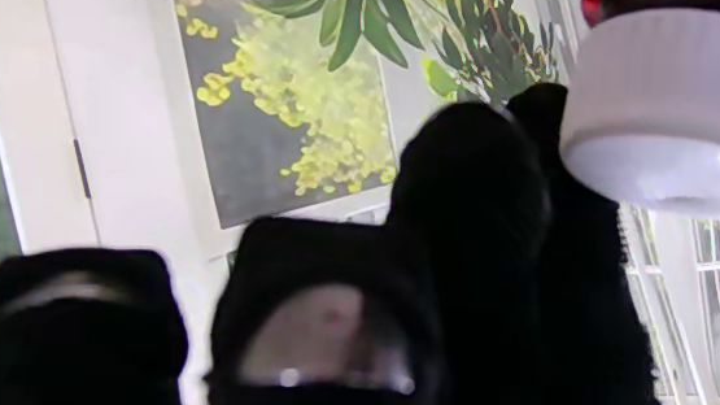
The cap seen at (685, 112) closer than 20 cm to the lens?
yes
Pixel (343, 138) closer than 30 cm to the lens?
no
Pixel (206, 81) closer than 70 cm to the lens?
yes
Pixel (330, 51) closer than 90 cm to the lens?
yes
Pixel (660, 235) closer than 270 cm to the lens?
yes
